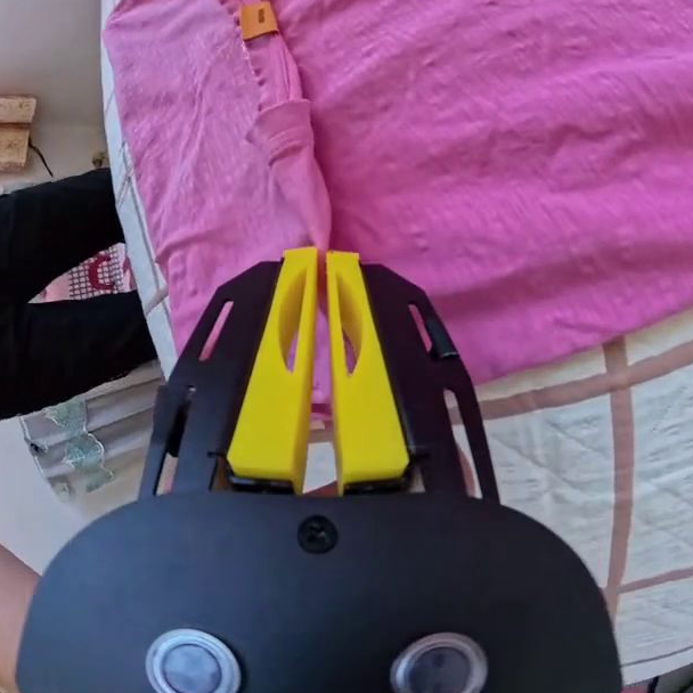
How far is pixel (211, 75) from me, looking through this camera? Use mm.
The camera is 182 mm from pixel (211, 75).
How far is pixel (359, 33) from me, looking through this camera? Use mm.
The camera is 129 mm from pixel (359, 33).
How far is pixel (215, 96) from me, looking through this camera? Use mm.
The camera is 185 mm from pixel (215, 96).
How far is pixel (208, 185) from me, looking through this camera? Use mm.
The camera is 210 mm from pixel (208, 185).
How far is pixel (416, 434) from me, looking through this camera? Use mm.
The camera is 70 mm from pixel (416, 434).
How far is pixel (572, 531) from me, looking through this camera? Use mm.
The camera is 155 mm from pixel (572, 531).
